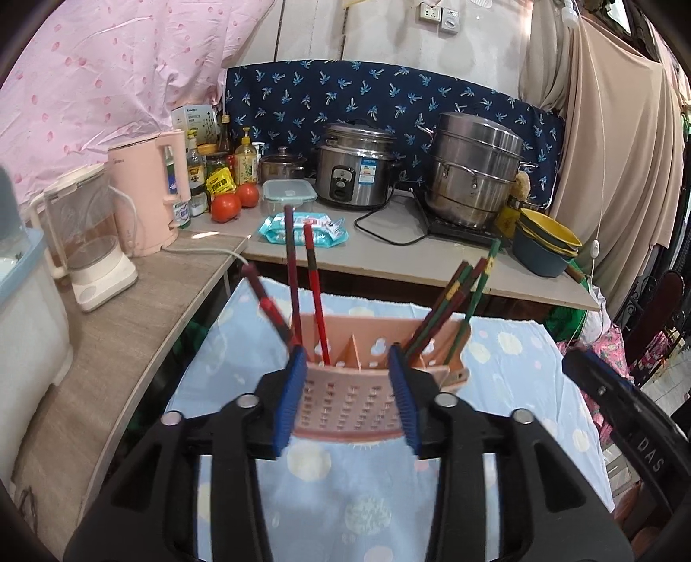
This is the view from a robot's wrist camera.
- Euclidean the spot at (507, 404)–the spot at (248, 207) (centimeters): 80.4
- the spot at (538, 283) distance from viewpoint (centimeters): 61.4
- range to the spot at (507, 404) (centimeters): 32.7
